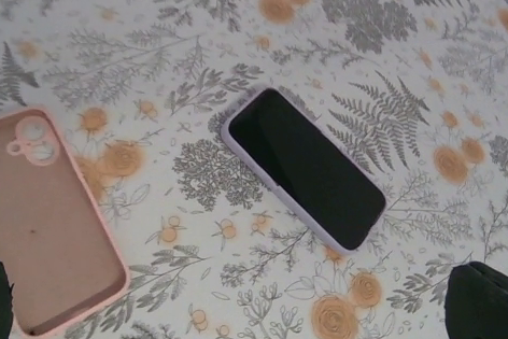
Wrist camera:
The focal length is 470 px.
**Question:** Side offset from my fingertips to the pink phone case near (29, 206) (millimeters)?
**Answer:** Left: 135 millimeters.

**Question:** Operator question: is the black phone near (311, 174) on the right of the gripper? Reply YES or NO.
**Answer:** YES.

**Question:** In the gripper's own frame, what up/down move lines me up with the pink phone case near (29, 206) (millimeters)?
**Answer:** Down: 116 millimeters.

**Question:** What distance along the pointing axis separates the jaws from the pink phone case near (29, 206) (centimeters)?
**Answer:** 18.9 centimeters.

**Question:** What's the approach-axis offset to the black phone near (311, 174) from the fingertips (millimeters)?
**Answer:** 266 millimeters.

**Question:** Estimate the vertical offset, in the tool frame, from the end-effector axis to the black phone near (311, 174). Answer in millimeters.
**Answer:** Down: 137 millimeters.

